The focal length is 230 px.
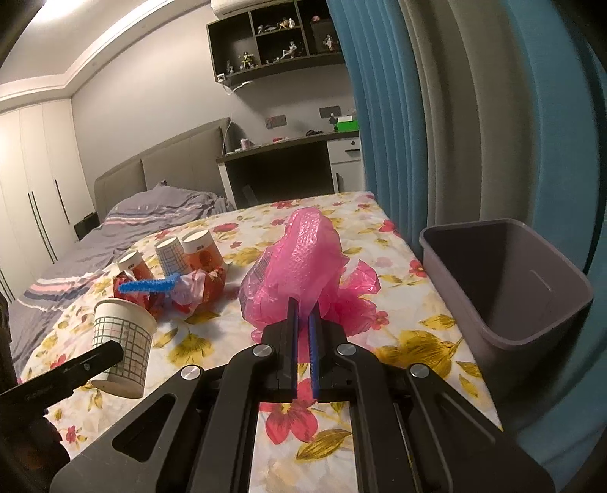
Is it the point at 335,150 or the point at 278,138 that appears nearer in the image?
the point at 335,150

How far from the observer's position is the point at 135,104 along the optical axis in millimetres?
1586

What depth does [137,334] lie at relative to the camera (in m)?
0.16

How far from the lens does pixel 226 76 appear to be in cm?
133.4

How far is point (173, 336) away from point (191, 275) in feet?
0.31

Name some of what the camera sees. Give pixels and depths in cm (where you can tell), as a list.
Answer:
- bed (152,212): 150.8 cm
- grey bin (505,288)
- crumpled pink plastic bag (300,269): 11.6 cm

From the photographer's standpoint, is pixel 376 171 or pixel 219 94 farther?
pixel 219 94

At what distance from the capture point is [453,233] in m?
0.31

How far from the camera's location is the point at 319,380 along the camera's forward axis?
6.5 centimetres

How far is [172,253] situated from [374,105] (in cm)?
94.0

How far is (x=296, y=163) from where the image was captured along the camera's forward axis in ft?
5.21

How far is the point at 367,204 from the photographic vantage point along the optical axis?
0.57 meters

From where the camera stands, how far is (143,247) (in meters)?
0.62

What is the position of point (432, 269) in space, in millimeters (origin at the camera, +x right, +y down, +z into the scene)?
(173, 28, 278)

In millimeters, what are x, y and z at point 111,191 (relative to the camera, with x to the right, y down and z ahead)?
(-2000, -597, 1809)

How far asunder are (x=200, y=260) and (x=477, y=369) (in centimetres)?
40.6

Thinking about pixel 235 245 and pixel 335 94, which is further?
pixel 335 94
